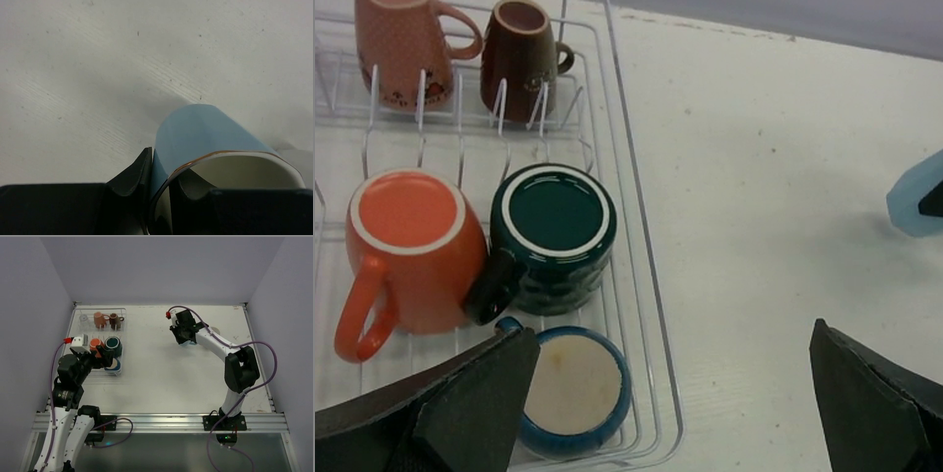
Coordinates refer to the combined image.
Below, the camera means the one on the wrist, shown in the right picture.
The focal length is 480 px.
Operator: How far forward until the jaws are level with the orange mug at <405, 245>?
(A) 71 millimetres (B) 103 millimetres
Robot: B
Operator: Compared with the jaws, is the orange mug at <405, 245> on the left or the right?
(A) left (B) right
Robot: A
